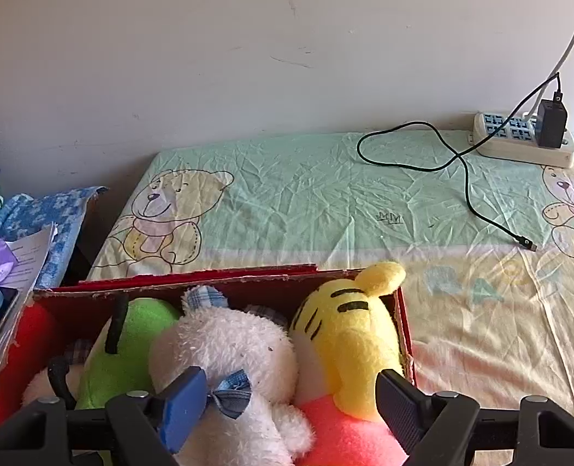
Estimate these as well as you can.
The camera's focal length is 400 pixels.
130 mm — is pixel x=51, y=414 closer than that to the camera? yes
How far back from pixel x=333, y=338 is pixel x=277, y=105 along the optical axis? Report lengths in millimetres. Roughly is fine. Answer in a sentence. Pixel x=277, y=105 is 437 mm farther back.
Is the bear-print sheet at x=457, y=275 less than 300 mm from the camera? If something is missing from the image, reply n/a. no
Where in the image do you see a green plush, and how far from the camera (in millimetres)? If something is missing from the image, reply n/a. x=113, y=357, 227 mm
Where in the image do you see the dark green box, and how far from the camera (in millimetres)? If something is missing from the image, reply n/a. n/a
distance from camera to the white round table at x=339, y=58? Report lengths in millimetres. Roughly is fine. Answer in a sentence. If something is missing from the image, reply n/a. n/a
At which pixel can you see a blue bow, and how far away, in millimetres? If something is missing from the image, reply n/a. x=233, y=384, 187 mm
